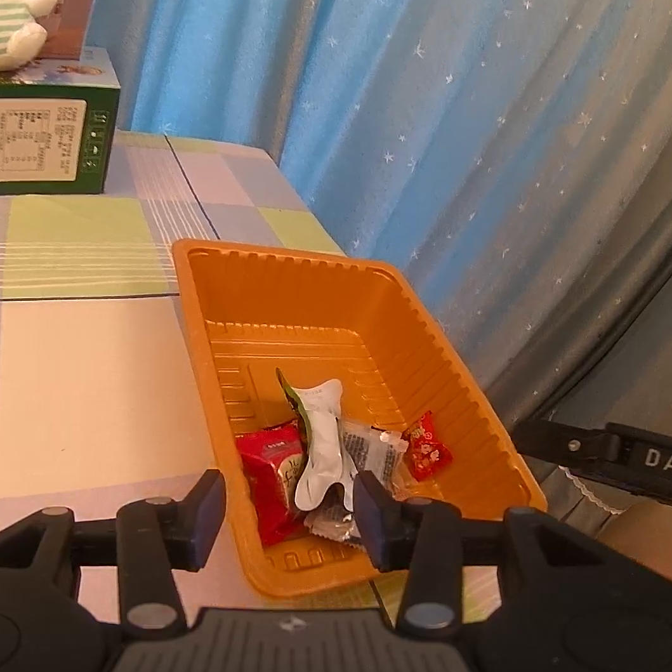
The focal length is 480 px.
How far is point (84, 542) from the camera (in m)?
0.088
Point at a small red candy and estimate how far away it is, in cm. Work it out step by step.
Pixel: (426, 448)
Edges: (412, 426), (435, 473)
Apparent span = sqrt((435 - 412)**2 + (473 - 426)**2) = 52 px
Physical span ~ 4.1 cm
Depth = focal length * physical span / apparent span = 480 * 4.1 / 52 = 37.8 cm
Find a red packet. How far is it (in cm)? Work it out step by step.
Pixel: (270, 471)
Edges: (264, 429), (292, 537)
Apparent span = sqrt((292 - 264)**2 + (537 - 429)**2) = 112 px
Physical span ~ 6.9 cm
Depth = focal length * physical span / apparent span = 480 * 6.9 / 112 = 29.6 cm
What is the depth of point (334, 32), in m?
0.651
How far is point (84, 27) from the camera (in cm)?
43.5
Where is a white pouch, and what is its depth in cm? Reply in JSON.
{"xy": [323, 445], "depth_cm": 29.2}
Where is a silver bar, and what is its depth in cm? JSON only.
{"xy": [375, 451], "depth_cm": 31.1}
